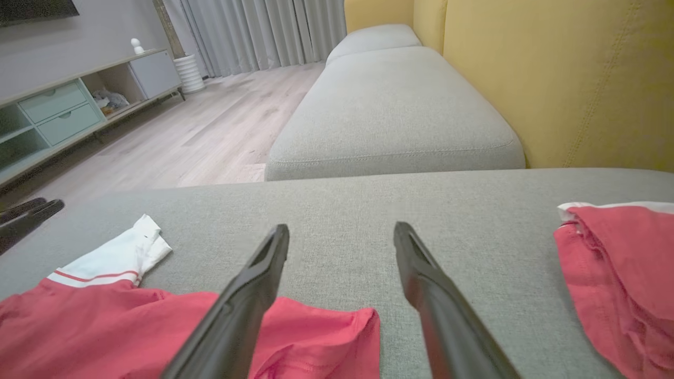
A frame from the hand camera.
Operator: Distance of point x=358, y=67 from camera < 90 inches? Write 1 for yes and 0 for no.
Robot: 1
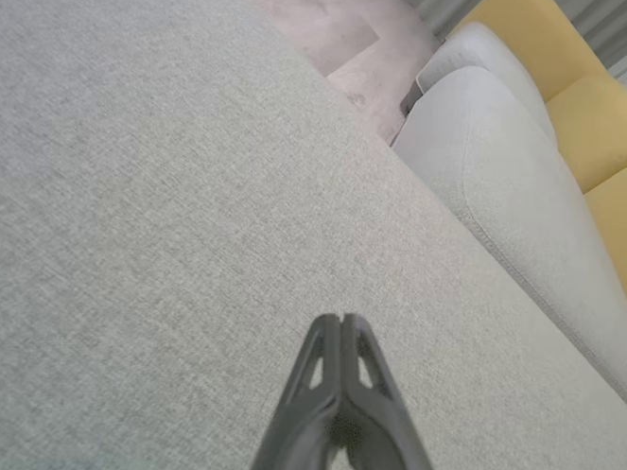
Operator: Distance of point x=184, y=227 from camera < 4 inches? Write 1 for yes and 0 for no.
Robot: 0
